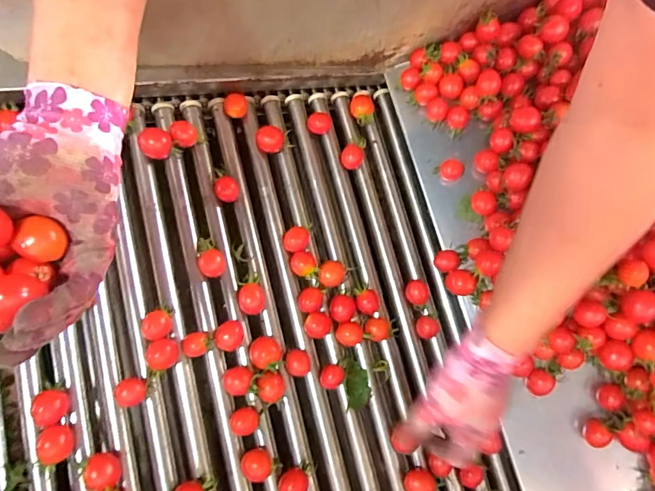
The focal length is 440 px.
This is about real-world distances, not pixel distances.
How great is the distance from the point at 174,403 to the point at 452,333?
1.041 ft

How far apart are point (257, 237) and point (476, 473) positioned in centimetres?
34.7

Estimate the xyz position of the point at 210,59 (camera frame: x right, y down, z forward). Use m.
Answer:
(-0.123, -0.196, 0.462)

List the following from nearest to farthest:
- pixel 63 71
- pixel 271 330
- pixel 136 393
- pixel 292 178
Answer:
pixel 63 71
pixel 136 393
pixel 271 330
pixel 292 178

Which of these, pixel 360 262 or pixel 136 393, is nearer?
pixel 136 393

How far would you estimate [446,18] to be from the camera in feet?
1.651

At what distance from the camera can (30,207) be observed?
0.267m

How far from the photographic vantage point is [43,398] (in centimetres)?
36.8

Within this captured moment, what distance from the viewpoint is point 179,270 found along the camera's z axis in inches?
17.82

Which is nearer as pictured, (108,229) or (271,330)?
(108,229)

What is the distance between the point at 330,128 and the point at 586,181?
0.320 m

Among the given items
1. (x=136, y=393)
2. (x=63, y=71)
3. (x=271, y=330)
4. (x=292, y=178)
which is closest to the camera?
(x=63, y=71)

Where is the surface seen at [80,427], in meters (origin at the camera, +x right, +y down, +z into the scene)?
(-0.215, 0.159, 0.383)

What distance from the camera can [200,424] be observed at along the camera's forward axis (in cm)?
42.0

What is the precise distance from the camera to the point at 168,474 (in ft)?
1.311

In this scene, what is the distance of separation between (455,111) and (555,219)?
25.7 centimetres

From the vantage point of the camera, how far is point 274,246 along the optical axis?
0.494 metres

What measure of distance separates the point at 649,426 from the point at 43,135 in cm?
55.8

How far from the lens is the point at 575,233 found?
295mm

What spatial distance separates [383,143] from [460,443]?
1.181 ft

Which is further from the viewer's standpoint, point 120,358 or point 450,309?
point 450,309

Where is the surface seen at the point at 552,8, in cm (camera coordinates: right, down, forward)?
(25.5, -26.8, 49.7)

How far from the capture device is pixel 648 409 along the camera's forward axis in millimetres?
427
